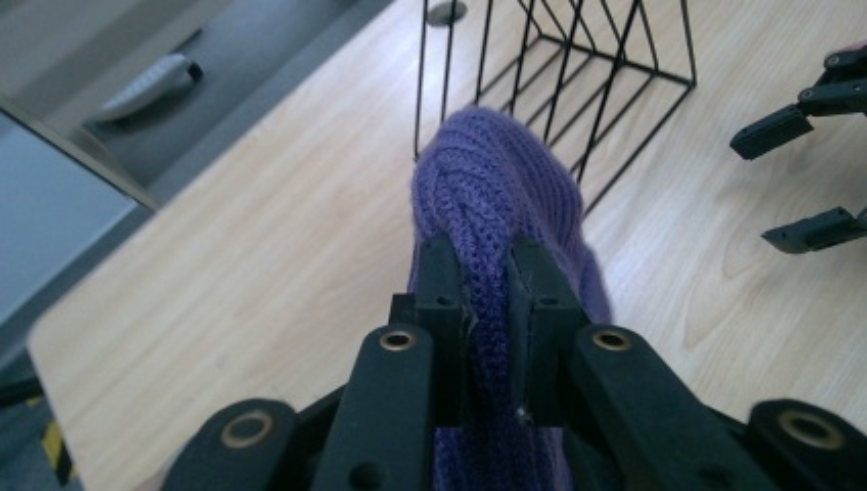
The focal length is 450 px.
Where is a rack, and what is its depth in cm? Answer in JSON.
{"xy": [549, 60], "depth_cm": 42.9}
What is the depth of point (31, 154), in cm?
108.5
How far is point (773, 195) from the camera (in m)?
0.31
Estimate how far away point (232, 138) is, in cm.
146.8
